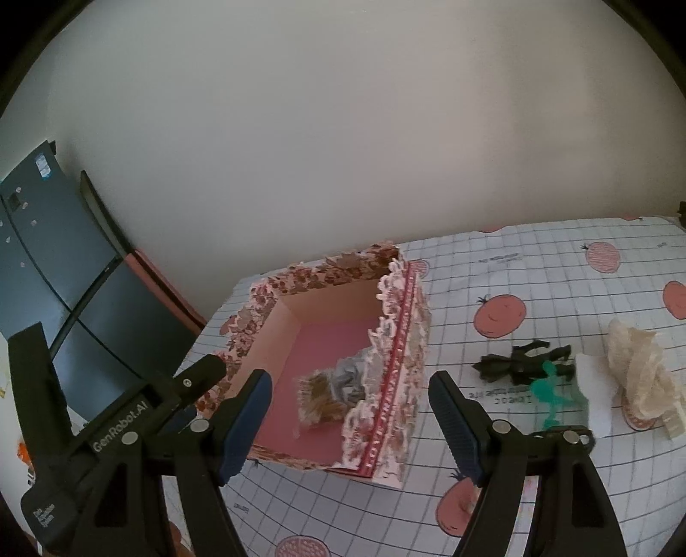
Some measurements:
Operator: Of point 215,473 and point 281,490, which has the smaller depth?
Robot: Point 215,473
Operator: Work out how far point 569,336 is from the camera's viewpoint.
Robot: 21.5 cm
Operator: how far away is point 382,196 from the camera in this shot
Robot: 50.2 cm
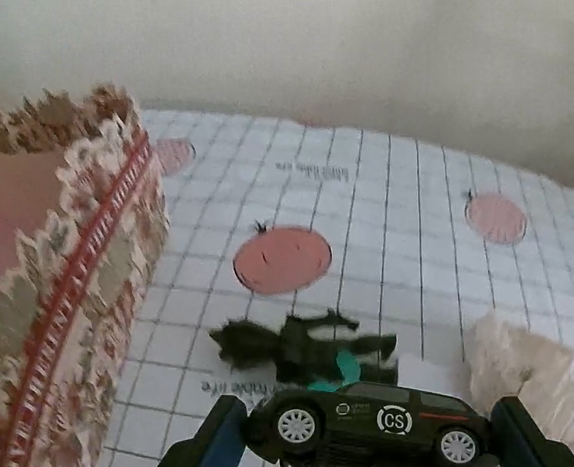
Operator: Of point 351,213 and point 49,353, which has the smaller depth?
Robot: Point 49,353
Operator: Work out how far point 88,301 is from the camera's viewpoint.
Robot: 18.8 cm
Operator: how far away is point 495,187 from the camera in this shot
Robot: 37.3 cm
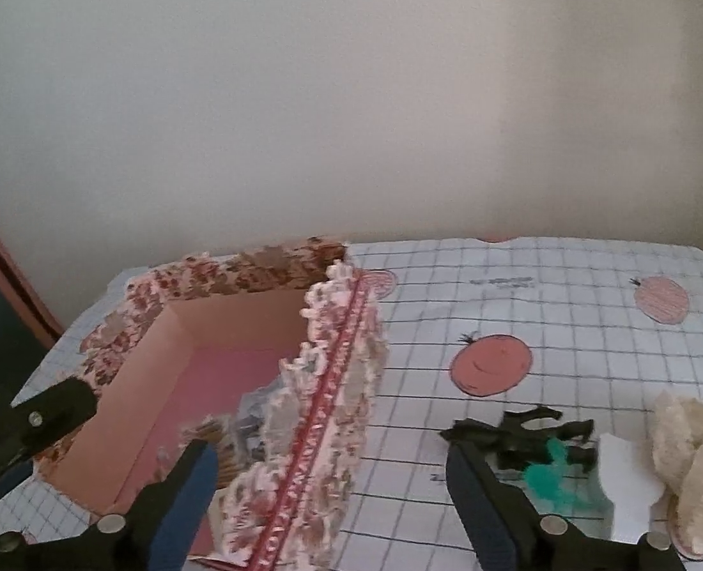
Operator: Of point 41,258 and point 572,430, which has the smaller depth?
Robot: Point 572,430
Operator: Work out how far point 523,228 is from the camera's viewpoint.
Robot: 48.9 cm
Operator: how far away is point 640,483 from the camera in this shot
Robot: 17.0 cm
